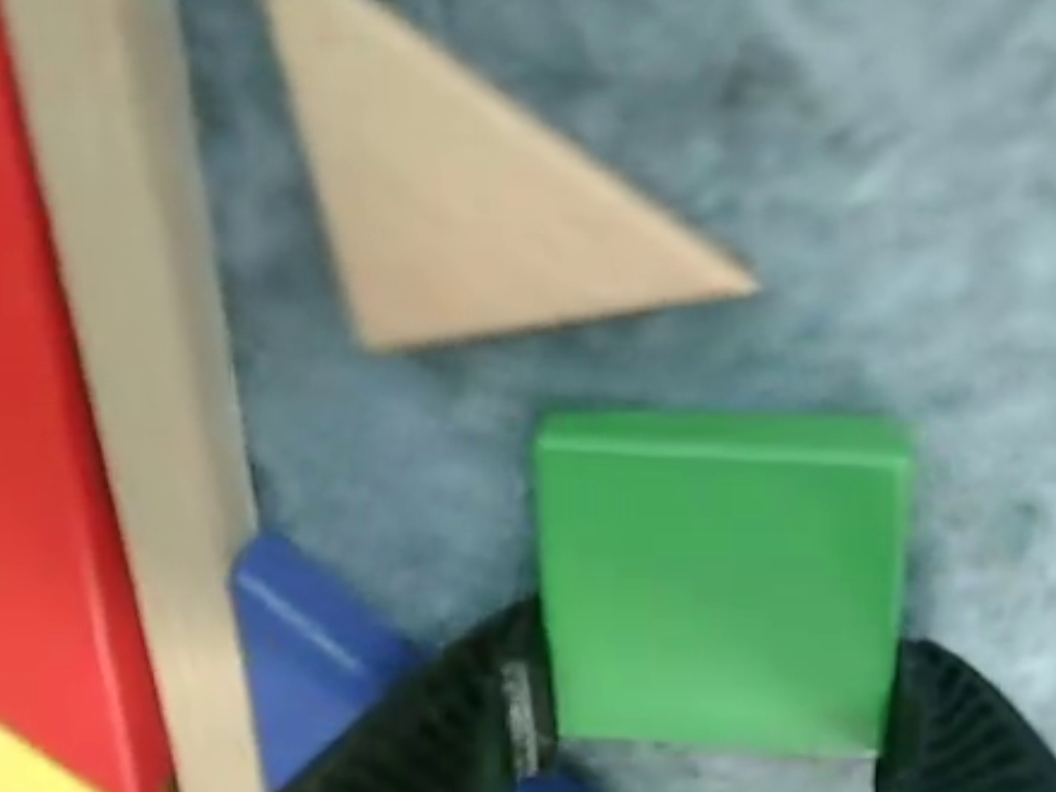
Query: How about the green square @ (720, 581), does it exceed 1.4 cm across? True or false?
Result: true
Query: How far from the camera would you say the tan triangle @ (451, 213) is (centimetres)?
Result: 8.9
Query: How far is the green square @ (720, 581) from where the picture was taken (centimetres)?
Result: 10.3
